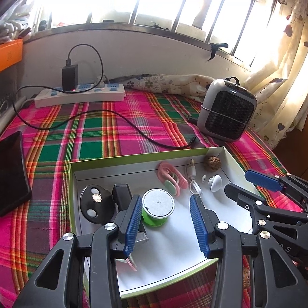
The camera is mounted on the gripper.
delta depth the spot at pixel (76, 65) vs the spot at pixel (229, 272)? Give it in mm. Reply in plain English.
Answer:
The spot at pixel (76, 65) is farther from the camera than the spot at pixel (229, 272) by 246 mm.
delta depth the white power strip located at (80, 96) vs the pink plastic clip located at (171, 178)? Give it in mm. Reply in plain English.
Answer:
The white power strip located at (80, 96) is farther from the camera than the pink plastic clip located at (171, 178) by 128 mm.
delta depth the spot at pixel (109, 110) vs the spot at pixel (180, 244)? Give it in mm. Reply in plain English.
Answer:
The spot at pixel (109, 110) is farther from the camera than the spot at pixel (180, 244) by 151 mm.
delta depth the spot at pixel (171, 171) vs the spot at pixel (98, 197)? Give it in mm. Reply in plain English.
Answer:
The spot at pixel (171, 171) is farther from the camera than the spot at pixel (98, 197) by 59 mm.
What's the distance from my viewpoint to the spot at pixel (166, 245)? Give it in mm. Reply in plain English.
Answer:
The z-distance from the camera to the spot at pixel (166, 245) is 137 mm.
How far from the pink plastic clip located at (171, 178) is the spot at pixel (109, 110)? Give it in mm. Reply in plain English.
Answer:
The distance separating the spot at pixel (109, 110) and the pink plastic clip located at (171, 178) is roughly 201 mm.
